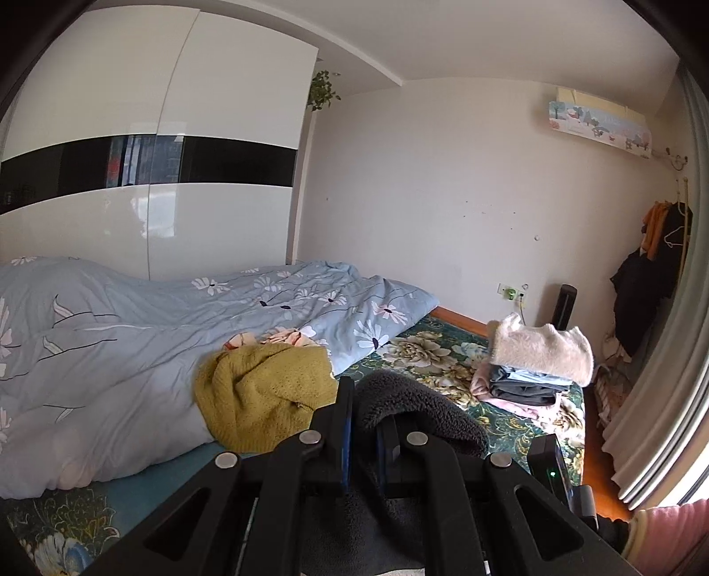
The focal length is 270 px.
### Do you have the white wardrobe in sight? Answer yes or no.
Yes.

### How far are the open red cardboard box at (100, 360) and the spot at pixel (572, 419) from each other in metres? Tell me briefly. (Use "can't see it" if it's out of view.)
can't see it

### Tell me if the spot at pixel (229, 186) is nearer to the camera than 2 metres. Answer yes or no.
Yes.

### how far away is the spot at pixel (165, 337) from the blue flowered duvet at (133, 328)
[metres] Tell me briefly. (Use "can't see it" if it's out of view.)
0.110 metres

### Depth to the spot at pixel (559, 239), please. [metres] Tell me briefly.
About 1.666 metres from the camera.

